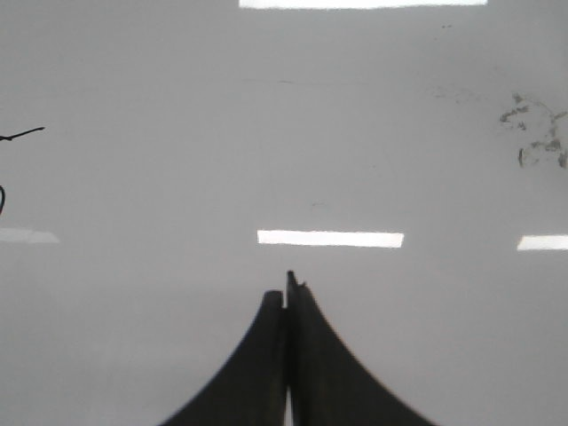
- Pixel (x=415, y=101) — depth? A rough figure will do. Reply in plain English.
- Judging by eye, pixel (x=415, y=101) is 0.35m from the camera.
- Distance of pixel (x=358, y=358) from the lens? A rough figure will do. Reply in plain English.
- The distance between the lens and pixel (x=358, y=358) is 0.32m.
- how far away is the board at (x=177, y=177) from the camera in this shot
A rough figure will do. Reply in plain English.
- The board at (x=177, y=177) appears at a camera distance of 0.34m.
- How far into the scene is pixel (x=451, y=327), counting from the camera? A rough figure will do. Reply in plain English.
- The distance between the lens and pixel (x=451, y=327) is 0.32m.
- How far apart are the board at (x=177, y=177) and pixel (x=247, y=281) in real space, point to point? A rough figure will do. Reply in plain English.
- The actual distance between the board at (x=177, y=177) and pixel (x=247, y=281) is close to 0.10m.
